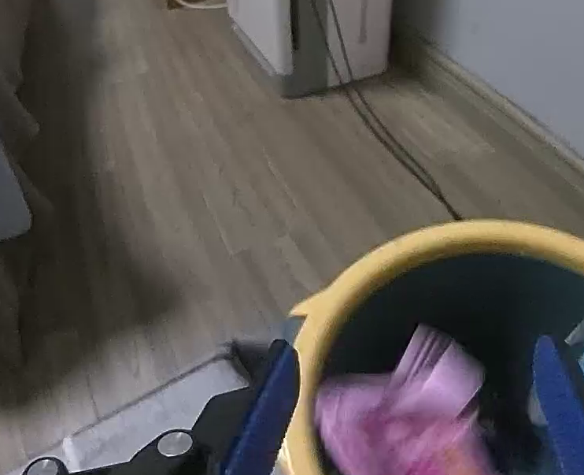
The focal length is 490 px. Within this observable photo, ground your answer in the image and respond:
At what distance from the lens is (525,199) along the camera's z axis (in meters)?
0.68

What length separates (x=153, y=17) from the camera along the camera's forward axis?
4.144 feet

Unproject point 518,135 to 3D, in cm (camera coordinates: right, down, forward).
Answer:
(36.5, -17.0, 71.8)

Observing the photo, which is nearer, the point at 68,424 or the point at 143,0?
the point at 68,424

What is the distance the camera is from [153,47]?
112.2cm

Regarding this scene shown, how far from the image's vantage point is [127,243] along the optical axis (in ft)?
2.28

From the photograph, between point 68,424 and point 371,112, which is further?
point 371,112

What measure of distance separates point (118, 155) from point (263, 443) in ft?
2.71

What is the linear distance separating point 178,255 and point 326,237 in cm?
21.1

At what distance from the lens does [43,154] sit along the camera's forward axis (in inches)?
34.28

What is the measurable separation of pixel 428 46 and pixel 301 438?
32.93 inches

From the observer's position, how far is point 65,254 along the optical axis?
2.277 feet

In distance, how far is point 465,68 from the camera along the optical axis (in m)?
0.80

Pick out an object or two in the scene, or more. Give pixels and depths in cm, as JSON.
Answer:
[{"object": "bin", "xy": [503, 235], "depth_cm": 30.0}]

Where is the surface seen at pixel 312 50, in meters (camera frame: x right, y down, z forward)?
(0.026, -0.341, 0.844)

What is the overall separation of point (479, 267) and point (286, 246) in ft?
1.22

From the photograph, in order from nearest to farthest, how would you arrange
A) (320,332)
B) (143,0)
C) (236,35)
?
(320,332) → (236,35) → (143,0)

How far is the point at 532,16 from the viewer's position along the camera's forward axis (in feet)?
1.97
